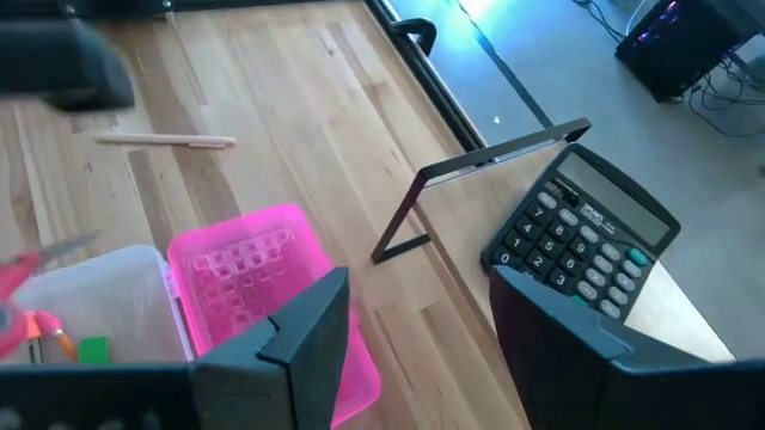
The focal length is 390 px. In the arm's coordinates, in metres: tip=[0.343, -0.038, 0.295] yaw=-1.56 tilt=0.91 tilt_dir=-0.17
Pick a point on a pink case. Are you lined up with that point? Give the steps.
Pink case: at (245, 262)
Going straight down, the gripper lands at: (324, 396)
Offset right in the picture ≈ -0.094 m
Offset up in the picture ≈ 0.124 m
Picture right, in the arm's axes = (cos(yaw), sin(yaw)) = (cos(-1.56), sin(-1.56)) = (0.011, -1.000)
Picture up, in the arm's axes = (-sin(yaw), cos(yaw)) = (1.000, 0.011)
Move = offset right × picture right + offset up × picture up = -0.094 × (0.011, -1.000) + 0.124 × (1.000, 0.011) = (0.123, 0.095) m
Goal = tip + move = (0.343, -0.038) + (0.123, 0.095) = (0.466, 0.057) m
Distance to move = √(0.123² + 0.095²) = 0.155 m
Lined up (within 0.02 m)? 0.155 ≥ 0.02, so no
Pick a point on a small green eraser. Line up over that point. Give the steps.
Small green eraser: at (93, 345)
Going straight down, the gripper lands at: (324, 396)
Offset right in the picture ≈ -0.199 m
Offset up in the picture ≈ 0.030 m
Picture right, in the arm's axes = (cos(yaw), sin(yaw)) = (cos(-1.56), sin(-1.56)) = (0.011, -1.000)
Picture up, in the arm's axes = (-sin(yaw), cos(yaw)) = (1.000, 0.011)
Move = offset right × picture right + offset up × picture up = -0.199 × (0.011, -1.000) + 0.030 × (1.000, 0.011) = (0.028, 0.199) m
Goal = tip + move = (0.343, -0.038) + (0.028, 0.199) = (0.371, 0.161) m
Distance to move = √(0.028² + 0.199²) = 0.201 m
Lined up before moving (within 0.02 m)? 0.201 ≥ 0.02, so no
